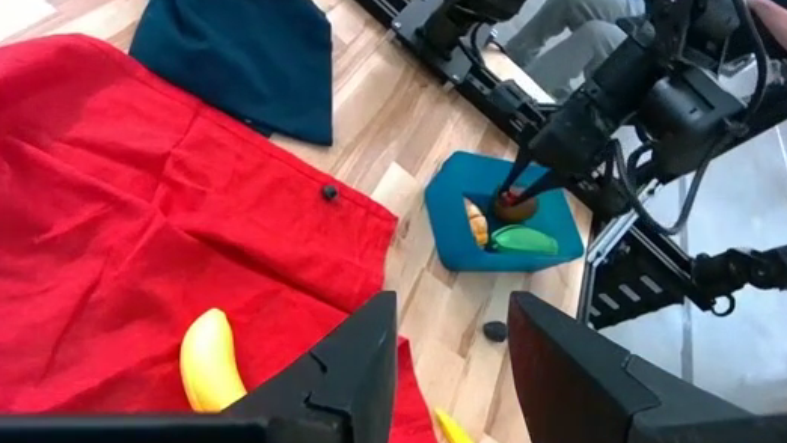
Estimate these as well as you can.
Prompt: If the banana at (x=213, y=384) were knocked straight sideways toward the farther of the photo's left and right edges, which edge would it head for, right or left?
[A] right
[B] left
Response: A

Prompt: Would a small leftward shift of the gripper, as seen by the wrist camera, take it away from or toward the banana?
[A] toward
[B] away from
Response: A

